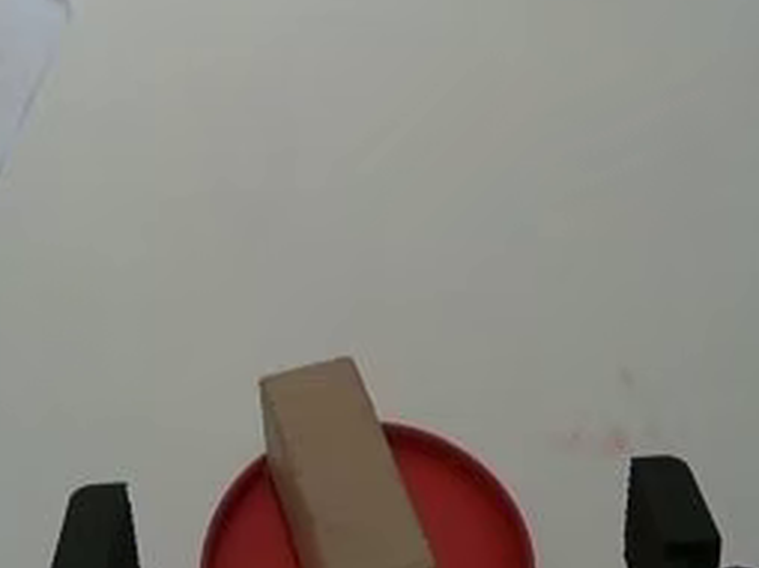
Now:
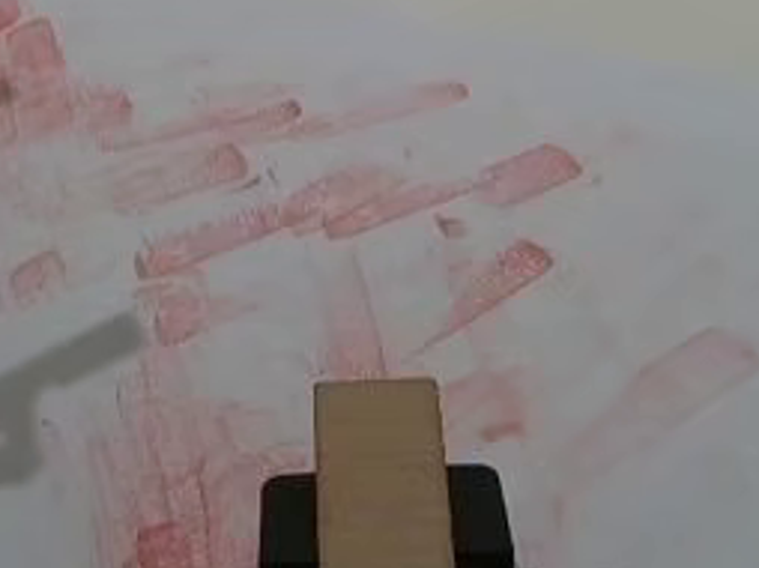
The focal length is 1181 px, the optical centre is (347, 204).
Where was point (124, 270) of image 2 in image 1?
out of view
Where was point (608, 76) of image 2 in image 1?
out of view
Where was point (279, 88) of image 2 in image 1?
out of view
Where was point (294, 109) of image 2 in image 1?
out of view
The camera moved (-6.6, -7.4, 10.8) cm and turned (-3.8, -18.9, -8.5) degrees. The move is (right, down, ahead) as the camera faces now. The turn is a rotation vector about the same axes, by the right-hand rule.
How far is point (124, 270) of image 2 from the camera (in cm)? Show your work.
In image 1: out of view, so can't triangulate
Depth by eye ≈ 24.9 cm
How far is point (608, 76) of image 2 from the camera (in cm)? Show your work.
In image 1: out of view, so can't triangulate
Depth by eye ≈ 27.1 cm
